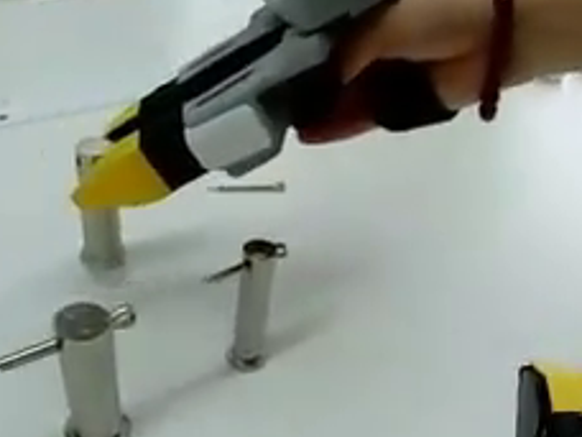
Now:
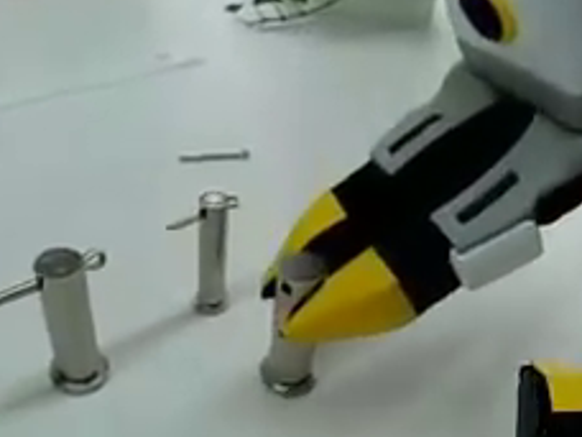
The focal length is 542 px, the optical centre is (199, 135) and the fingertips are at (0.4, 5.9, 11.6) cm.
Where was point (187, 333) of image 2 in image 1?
[220, 391]
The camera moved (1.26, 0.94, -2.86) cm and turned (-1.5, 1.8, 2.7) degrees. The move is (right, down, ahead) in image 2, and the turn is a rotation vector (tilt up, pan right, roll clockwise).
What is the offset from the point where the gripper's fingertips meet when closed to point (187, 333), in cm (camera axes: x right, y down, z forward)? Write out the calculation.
Same point in image 1: (220, 391)
Lens distortion: too large to triangulate
Depth by eye ≈ 24.4 cm
Right of the camera ≈ -0.6 cm
Down from the camera ≈ 9.4 cm
Offset = (right, down, depth) − fingertips = (-0.6, 9.4, 24.4) − (0.4, 5.9, 11.6) = (-1.0, 3.5, 12.8) cm
If I closed now, would that point be between the fingertips? no
